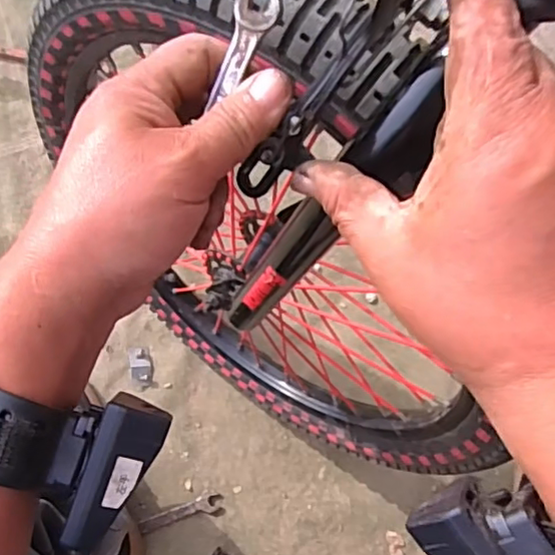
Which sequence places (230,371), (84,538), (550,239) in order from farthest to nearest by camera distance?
(230,371) > (84,538) > (550,239)

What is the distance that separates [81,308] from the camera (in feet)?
0.777

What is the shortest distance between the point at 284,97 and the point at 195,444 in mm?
555

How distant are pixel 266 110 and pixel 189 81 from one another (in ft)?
0.116

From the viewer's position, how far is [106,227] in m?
0.233

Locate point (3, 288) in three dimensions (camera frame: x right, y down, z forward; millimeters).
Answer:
(-107, 4, 226)

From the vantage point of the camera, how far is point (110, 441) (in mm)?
246

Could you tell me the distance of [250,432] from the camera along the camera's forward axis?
0.738m

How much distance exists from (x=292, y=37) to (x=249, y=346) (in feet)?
1.411

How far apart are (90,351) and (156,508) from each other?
52.9 cm

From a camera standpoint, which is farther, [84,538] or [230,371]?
[230,371]

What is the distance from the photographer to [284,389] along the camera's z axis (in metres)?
0.681

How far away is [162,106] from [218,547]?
59.3cm

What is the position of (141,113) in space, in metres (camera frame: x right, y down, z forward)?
(-0.055, -0.064, 0.250)

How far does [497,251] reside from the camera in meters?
0.220

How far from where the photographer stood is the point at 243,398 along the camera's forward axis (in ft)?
2.456

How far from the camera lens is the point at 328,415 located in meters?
0.644

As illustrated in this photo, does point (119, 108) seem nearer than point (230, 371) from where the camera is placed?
Yes

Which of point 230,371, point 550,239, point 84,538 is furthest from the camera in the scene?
point 230,371

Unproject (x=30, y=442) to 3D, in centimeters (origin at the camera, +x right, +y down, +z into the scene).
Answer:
(-9.6, 6.3, 21.8)

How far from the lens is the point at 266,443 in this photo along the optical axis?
2.411ft

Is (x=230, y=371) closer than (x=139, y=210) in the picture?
No

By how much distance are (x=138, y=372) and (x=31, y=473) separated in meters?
0.532
